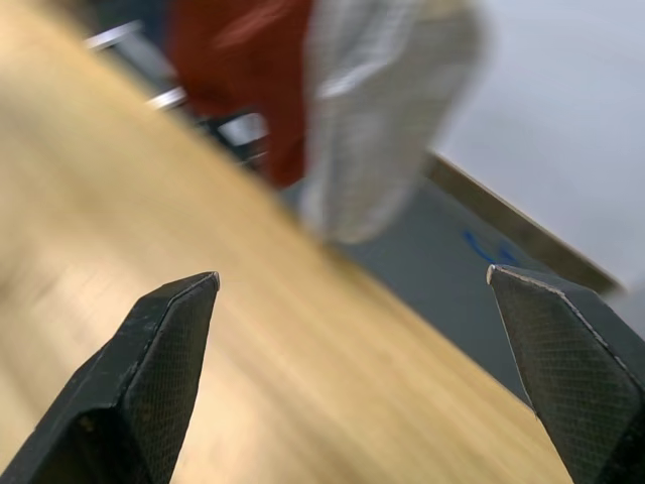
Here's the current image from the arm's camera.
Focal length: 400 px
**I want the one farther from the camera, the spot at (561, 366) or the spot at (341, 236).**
I think the spot at (341, 236).

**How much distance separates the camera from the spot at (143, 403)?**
Roughly 6.2 cm.

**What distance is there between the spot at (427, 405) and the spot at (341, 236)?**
I'd say 12.8 cm.

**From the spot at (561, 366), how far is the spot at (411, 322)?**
approx 22.1 cm

